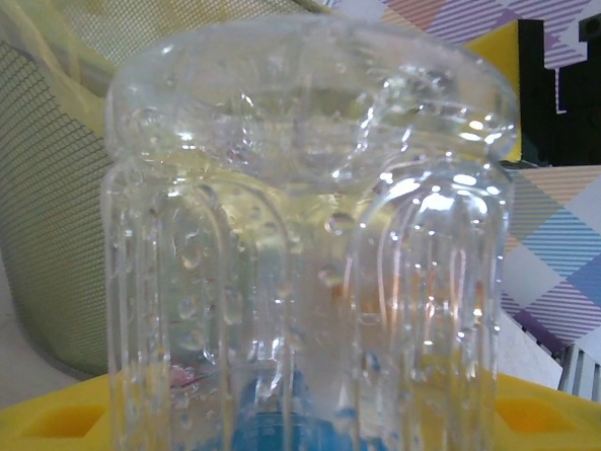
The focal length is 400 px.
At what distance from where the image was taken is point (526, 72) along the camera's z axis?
0.173 metres

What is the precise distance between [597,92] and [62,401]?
0.211m

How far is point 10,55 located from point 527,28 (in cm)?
22.5

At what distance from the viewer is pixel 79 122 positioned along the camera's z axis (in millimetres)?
180

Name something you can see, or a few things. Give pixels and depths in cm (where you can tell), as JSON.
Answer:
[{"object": "bin", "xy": [43, 188], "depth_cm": 21.0}, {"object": "blue label", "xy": [311, 447]}]

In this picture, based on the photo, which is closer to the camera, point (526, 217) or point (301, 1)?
point (301, 1)

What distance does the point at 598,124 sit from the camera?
0.167 m

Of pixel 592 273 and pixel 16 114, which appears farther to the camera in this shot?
pixel 592 273

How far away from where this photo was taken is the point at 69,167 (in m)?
0.196

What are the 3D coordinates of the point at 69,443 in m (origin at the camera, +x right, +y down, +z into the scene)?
(-0.034, 0.032, 0.057)

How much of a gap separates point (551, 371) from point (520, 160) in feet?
1.848

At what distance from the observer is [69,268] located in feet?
0.790

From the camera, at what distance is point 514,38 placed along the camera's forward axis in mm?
169

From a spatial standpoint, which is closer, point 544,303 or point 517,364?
point 517,364

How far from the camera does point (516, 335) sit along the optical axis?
62.2cm

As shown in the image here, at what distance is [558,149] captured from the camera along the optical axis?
0.599 ft

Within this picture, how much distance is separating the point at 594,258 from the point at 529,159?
57.6 cm

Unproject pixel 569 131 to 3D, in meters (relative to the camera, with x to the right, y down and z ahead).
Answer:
(0.119, -0.042, 0.178)
